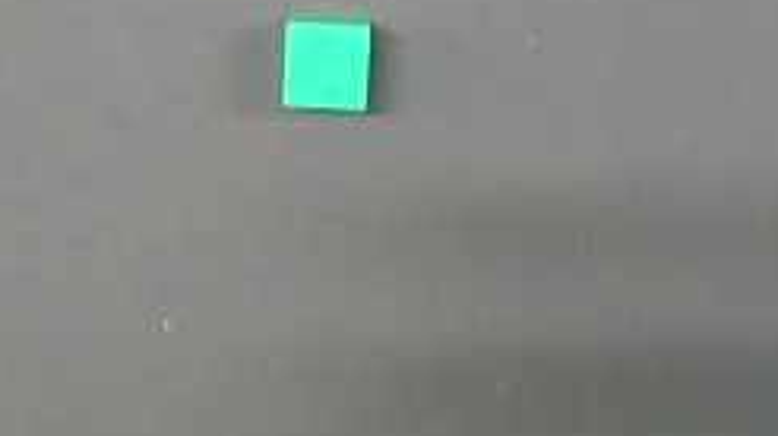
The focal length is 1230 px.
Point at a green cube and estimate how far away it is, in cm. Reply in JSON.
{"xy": [327, 58], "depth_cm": 52.0}
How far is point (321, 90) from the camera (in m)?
0.522
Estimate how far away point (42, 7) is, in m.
0.543
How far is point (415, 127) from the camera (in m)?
0.551
